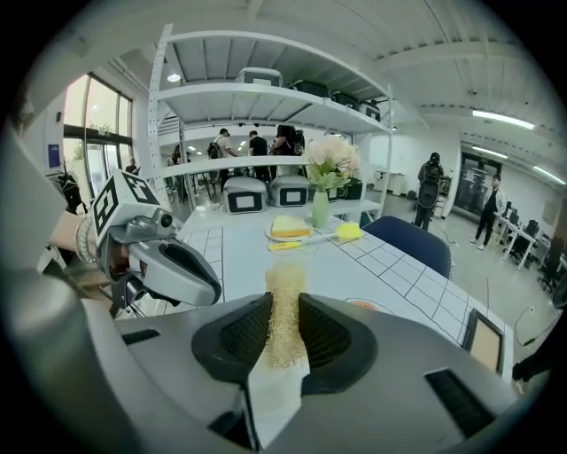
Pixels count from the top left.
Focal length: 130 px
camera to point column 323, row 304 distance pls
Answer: Around 9.0cm.
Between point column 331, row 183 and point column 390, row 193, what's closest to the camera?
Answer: Point column 331, row 183.
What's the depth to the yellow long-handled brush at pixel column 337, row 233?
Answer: Around 37.6cm.
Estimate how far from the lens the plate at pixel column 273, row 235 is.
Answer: Around 37.9cm.
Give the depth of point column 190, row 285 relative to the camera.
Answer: Around 10.6cm.
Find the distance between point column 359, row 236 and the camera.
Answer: Around 37.6cm.
